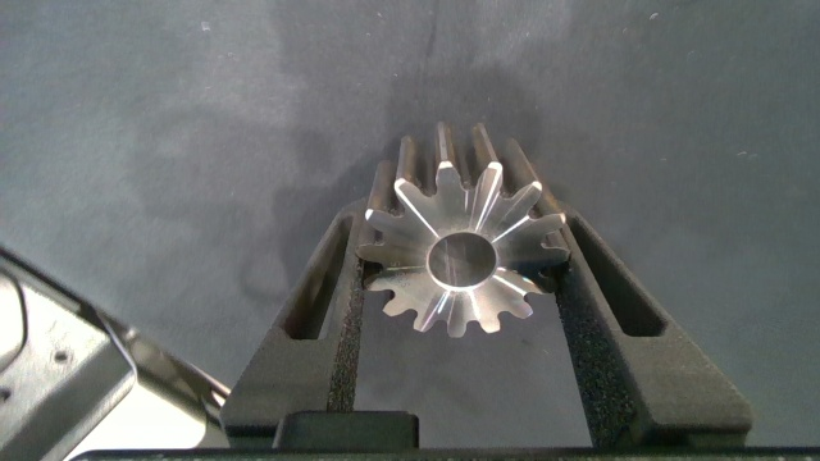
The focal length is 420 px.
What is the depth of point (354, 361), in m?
0.088
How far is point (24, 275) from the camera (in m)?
0.242
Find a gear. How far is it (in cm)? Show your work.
Pixel: (463, 217)
Opposite edges: (367, 210), (568, 252)
Size in pixels = √((568 − 367)² + (252 − 210)²) = 205 px
Actual size ≈ 4.7 cm
Depth = focal length × actual size ÷ size in pixels = 420 × 4.7 ÷ 205 = 9.6 cm
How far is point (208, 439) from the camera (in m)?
0.273
